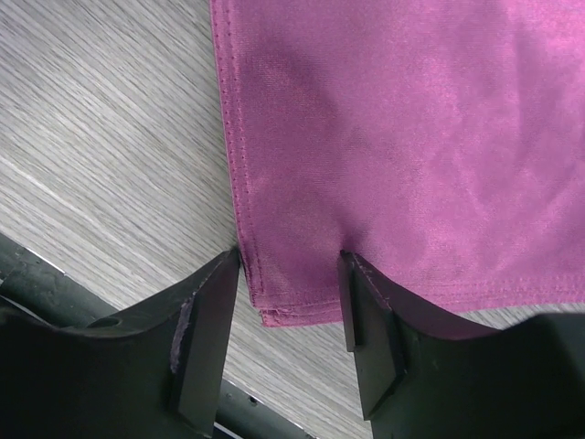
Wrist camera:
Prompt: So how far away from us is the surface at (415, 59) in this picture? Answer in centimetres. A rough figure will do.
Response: Around 12cm.

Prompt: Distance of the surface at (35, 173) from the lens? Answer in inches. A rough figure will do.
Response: Roughly 5in from the viewpoint.

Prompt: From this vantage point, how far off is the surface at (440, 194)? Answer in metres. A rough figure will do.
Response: Maybe 0.14m.

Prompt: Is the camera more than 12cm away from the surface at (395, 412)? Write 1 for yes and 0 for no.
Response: 0

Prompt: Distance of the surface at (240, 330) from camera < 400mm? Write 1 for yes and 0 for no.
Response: 1

